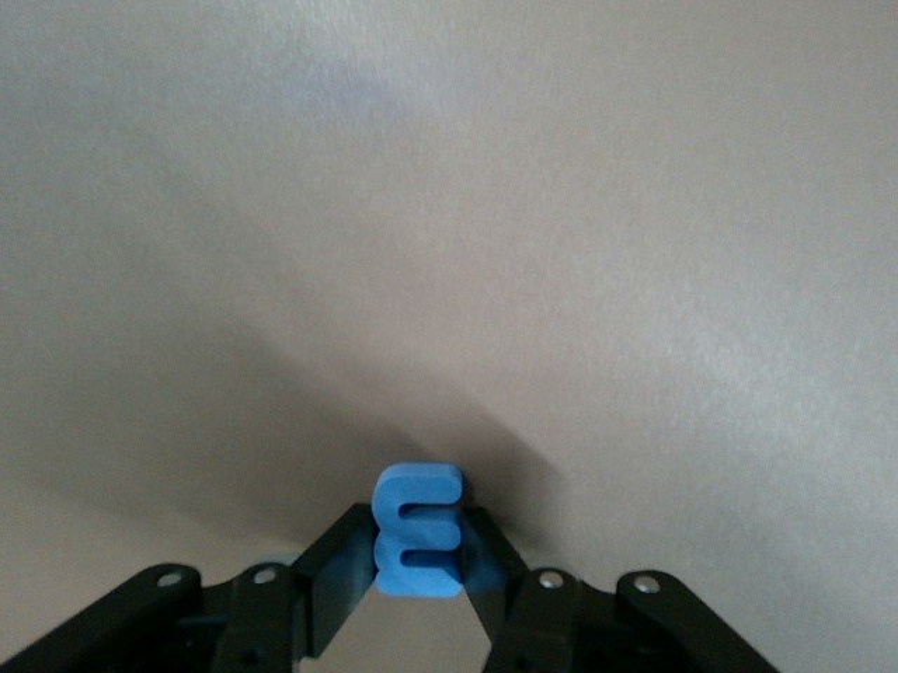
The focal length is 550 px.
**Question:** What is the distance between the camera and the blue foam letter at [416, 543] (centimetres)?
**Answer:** 13.9 cm from the camera.

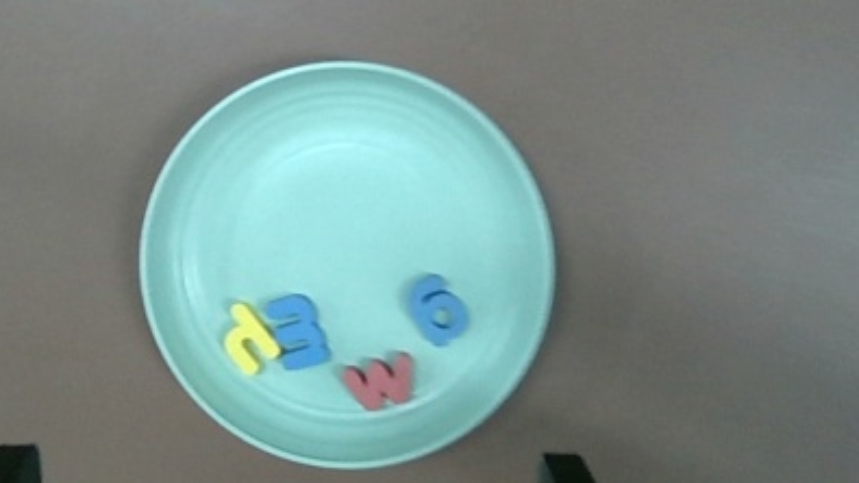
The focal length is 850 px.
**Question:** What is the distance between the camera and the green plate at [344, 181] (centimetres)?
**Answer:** 42.7 cm from the camera.

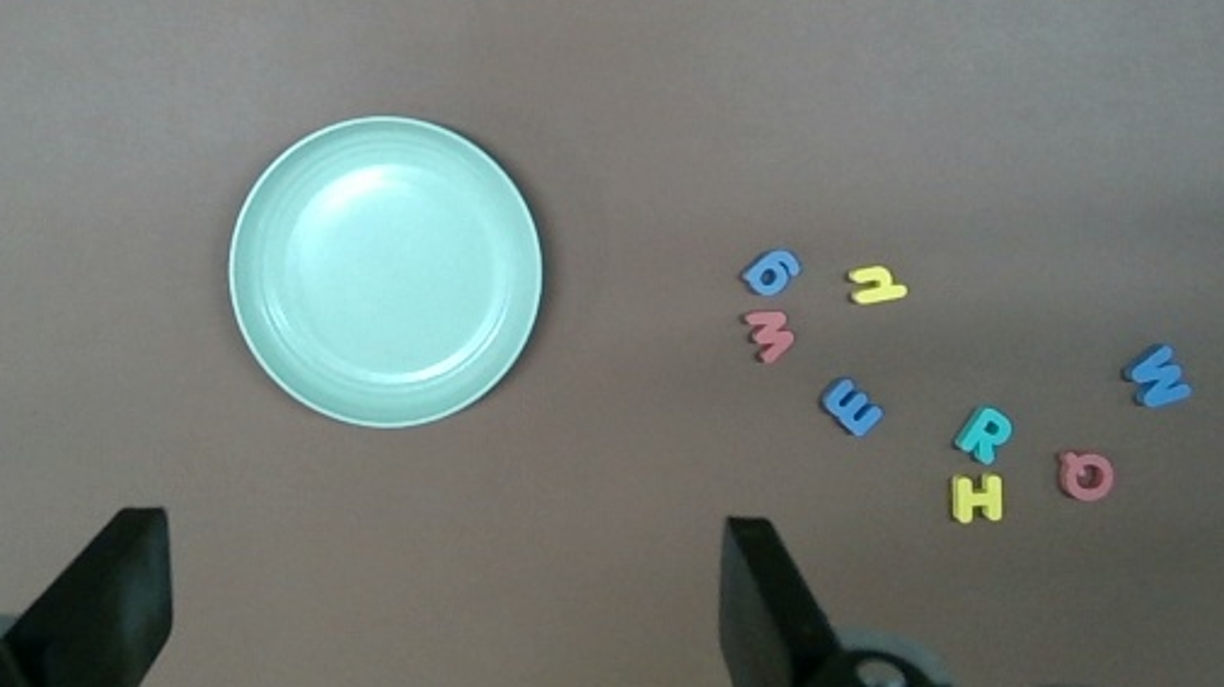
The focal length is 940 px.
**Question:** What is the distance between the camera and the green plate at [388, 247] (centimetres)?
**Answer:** 61.8 cm from the camera.

